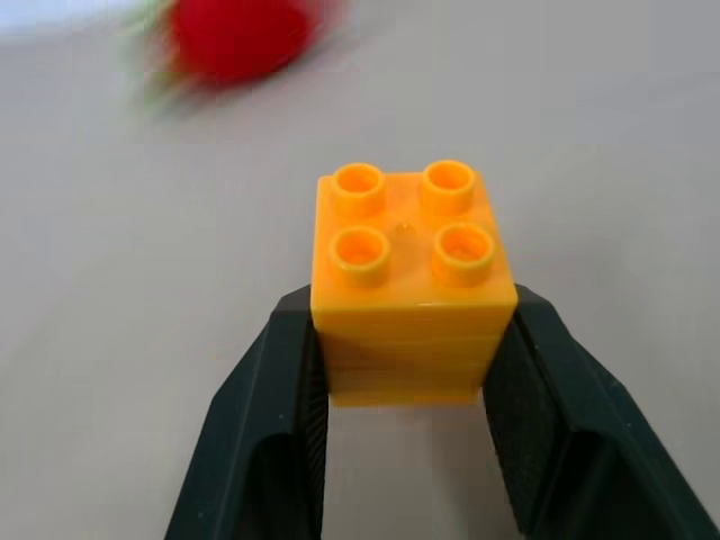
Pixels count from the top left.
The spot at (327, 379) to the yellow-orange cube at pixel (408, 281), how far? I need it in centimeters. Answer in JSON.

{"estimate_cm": 2.6}

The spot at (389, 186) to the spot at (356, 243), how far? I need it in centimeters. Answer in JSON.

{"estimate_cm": 1.7}

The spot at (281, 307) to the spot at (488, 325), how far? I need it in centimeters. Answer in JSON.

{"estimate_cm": 3.4}

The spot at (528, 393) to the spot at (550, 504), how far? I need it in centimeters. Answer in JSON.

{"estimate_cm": 1.6}

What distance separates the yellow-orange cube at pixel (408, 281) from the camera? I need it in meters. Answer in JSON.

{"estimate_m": 0.071}

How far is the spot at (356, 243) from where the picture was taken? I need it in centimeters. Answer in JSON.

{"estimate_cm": 7.3}

